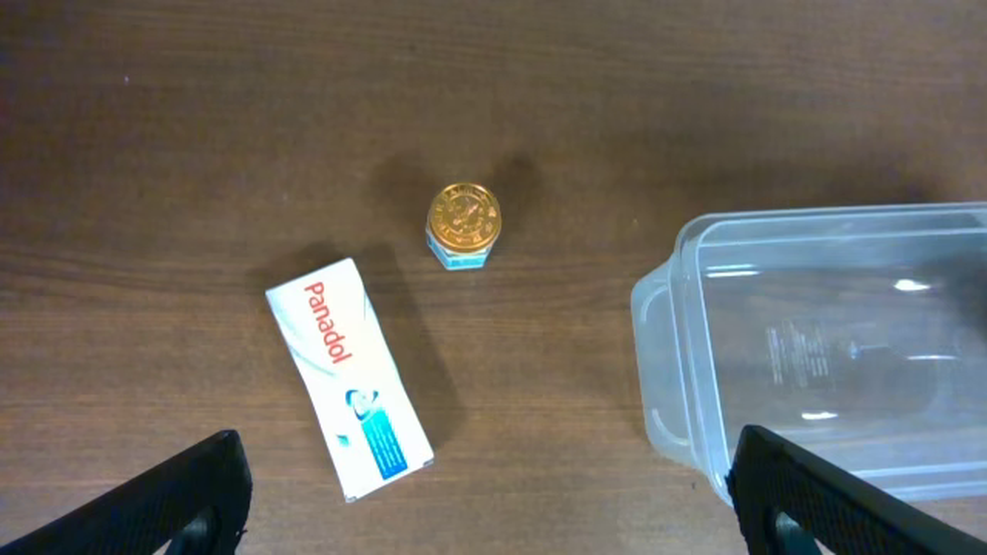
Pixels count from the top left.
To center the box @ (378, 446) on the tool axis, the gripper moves 6.0 centimetres left and 12.0 centimetres down.
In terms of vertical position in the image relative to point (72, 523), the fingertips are further up.
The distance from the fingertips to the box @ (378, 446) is 18.3 centimetres.
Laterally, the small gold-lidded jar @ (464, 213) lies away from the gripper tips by 1.7 centimetres left.
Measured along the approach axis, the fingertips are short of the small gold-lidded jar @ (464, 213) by 18.8 centimetres.
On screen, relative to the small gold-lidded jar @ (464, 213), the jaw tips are lower.
